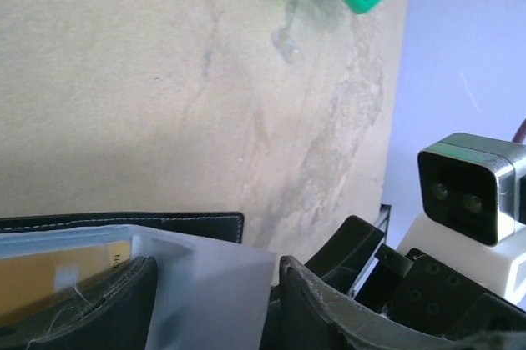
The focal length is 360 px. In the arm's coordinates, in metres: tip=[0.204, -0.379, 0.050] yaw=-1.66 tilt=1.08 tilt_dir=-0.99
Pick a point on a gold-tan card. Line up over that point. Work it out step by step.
Gold-tan card: at (42, 279)
Going straight down, the gripper lands at: (216, 263)
Error right in the image ≈ -0.053 m
Error up in the image ≈ 0.004 m
Image right, in the arm's axes = (cos(yaw), sin(yaw)) = (cos(-1.66), sin(-1.66)) = (-0.089, -0.996)
Image up, in the arm's axes = (-sin(yaw), cos(yaw)) = (0.996, -0.089)
Move = error right * image right + error up * image up = -0.053 * (-0.089, -0.996) + 0.004 * (0.996, -0.089) = (0.009, 0.052) m
New position = tip + move = (0.204, -0.379) + (0.009, 0.052) = (0.213, -0.327) m
Length of the move = sqrt(0.009^2 + 0.052^2) = 0.053 m
Already lined up (within 0.02 m)? 0.053 >= 0.02, so no
